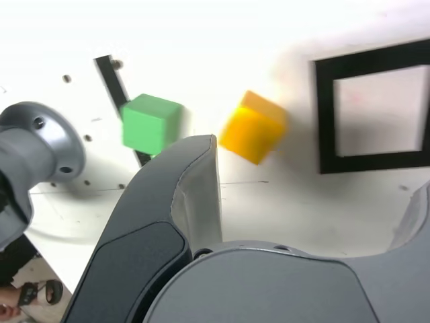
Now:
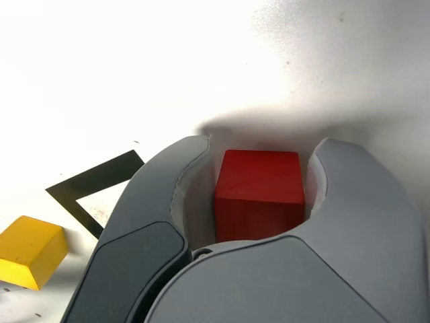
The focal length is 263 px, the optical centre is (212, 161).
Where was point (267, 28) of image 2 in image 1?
out of view
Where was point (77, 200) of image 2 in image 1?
[338, 81]
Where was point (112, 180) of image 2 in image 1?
[406, 63]
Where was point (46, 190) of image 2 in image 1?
[312, 62]
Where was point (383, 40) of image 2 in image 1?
out of view
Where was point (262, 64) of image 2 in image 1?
out of view
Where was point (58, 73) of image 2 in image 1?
out of view
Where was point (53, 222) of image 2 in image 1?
[280, 103]
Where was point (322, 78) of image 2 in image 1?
out of view
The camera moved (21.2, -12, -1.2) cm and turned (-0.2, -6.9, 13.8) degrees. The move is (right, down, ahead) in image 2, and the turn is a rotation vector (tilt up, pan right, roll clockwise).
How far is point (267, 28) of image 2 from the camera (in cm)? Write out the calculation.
In image 1: out of view, so can't triangulate
Depth ≈ 11.1 cm
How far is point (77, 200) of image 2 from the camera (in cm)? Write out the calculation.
In image 1: (338, 81)
Lens distortion: small
Without the rotation = (338, 81) rotated by (0.2, 6.9, -13.8) degrees = (354, 41)
Shift in x = 354 - 77 = 277 px
Pixels from centre = 354 - 212 = 142 px
Depth = (focal length × move right - pixels from centre × move ahead) / shift = (263 × 21.2 - 142 × (-1.2)) / 277 = (5575.6 - (-170.4)) / 277 = 5746 / 277 = 20.7 cm
